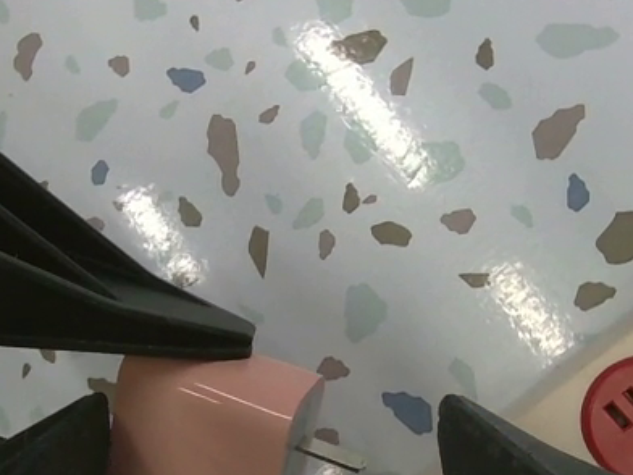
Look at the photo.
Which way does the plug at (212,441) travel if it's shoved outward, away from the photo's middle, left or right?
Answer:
Left.
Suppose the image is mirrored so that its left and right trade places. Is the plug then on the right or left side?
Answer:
Right.
